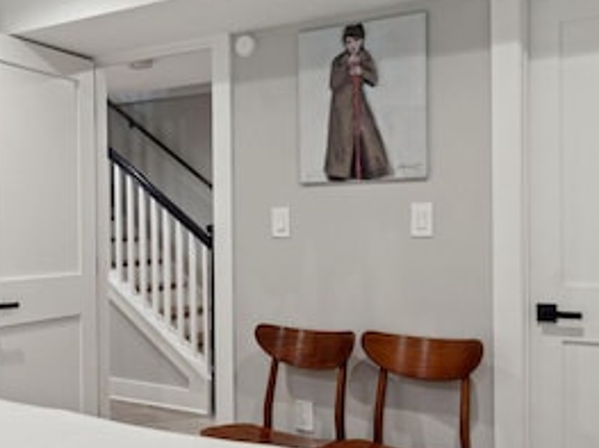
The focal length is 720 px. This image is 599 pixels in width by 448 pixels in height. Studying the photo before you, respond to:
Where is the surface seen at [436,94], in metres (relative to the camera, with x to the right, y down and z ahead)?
(0.50, -0.48, 2.78)

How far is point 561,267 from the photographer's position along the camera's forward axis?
8.62 feet

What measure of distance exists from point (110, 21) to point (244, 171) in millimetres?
830

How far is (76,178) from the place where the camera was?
332 cm

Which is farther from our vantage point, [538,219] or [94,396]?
[94,396]

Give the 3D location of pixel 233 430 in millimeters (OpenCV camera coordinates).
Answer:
(-268, 826, 2789)

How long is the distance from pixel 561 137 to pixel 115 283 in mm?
3376

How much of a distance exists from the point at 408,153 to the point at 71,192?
1.56 metres

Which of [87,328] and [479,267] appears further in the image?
[87,328]

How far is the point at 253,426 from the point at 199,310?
2212 mm

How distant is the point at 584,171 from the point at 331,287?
1012 millimetres

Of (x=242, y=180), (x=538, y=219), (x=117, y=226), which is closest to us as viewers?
(x=538, y=219)

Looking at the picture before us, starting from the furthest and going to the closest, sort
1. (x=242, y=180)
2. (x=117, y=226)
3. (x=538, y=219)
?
(x=117, y=226) > (x=242, y=180) > (x=538, y=219)

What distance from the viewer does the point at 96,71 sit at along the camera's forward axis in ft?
11.6

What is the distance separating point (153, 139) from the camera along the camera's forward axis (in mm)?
6434

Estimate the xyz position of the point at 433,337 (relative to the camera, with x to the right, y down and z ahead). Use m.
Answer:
(0.50, 0.43, 2.74)

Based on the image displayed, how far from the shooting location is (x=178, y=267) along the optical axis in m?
5.04

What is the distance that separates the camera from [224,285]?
3127 mm

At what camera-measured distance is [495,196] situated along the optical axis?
2.64 m

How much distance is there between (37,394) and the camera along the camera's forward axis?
119 inches

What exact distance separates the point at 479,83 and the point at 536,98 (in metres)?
0.20

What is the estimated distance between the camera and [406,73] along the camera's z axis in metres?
2.81
